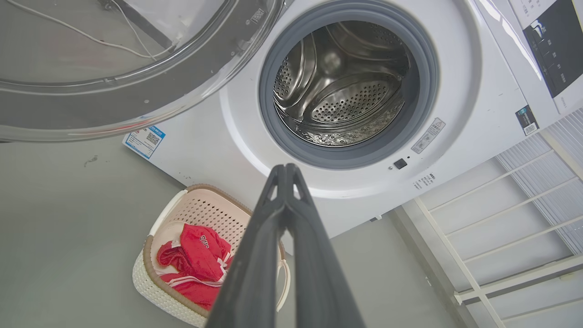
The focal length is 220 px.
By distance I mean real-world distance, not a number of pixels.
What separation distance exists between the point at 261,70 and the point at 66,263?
0.512m

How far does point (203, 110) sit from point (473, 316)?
246.3 centimetres

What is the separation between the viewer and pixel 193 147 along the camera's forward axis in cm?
53.8

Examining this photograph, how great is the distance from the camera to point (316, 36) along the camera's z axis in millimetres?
720

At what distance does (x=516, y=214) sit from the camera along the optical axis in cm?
153.5

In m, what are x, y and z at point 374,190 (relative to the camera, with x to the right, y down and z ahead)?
(0.210, 0.078, 0.553)

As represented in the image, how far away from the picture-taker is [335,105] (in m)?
0.839

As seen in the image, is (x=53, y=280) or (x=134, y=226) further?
(x=134, y=226)

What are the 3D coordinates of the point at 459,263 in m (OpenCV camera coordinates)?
(1.388, 0.847, 1.772)

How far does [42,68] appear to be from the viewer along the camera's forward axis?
19.8 cm

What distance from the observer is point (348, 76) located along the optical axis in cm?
77.8

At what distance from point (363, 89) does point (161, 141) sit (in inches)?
25.89

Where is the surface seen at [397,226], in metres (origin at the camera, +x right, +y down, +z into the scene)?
(0.827, 0.515, 1.695)

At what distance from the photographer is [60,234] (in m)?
0.406

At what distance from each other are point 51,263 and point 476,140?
837 mm

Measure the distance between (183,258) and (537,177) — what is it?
212.5 centimetres

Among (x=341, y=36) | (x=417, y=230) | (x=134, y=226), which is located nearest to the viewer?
(x=134, y=226)

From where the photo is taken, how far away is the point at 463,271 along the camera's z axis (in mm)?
1739

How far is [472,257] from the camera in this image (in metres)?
1.718

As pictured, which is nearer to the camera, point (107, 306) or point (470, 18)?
point (470, 18)

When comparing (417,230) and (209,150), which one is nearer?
(209,150)

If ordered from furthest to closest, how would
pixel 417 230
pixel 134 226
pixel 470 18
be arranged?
pixel 417 230 → pixel 134 226 → pixel 470 18

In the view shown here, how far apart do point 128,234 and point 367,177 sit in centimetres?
56.5
